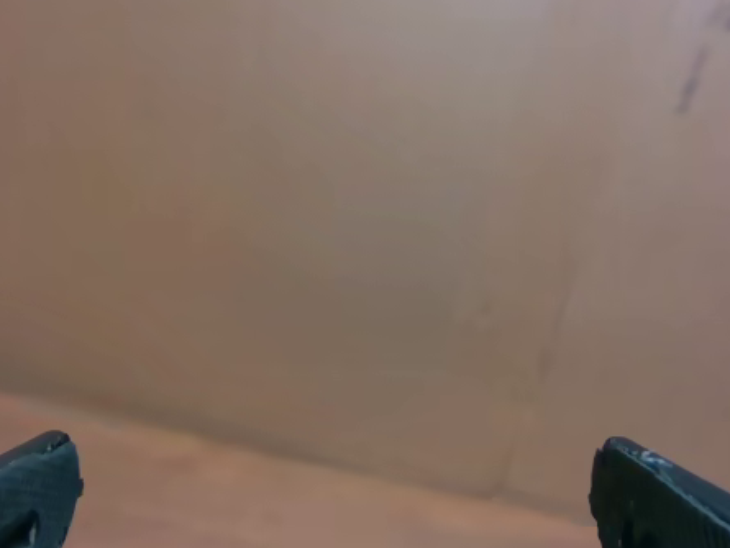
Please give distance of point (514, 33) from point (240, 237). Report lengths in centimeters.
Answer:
They're about 37.3 cm apart.
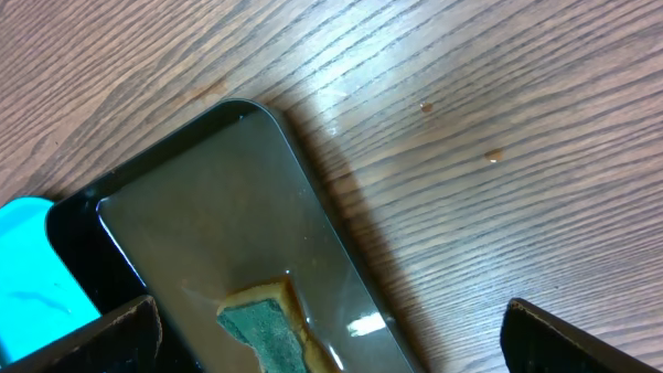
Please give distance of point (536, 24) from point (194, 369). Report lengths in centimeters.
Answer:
They're about 34.5 cm apart.
